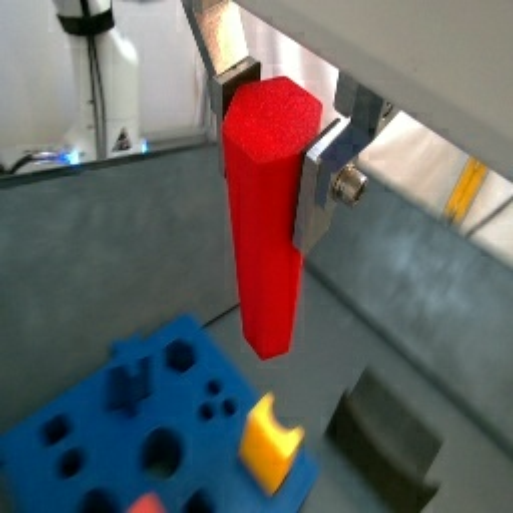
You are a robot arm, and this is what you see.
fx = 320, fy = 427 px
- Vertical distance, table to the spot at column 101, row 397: 48 mm
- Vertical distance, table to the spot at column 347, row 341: 0 mm
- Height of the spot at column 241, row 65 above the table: 336 mm
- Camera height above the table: 358 mm
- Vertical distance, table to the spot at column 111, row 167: 163 mm
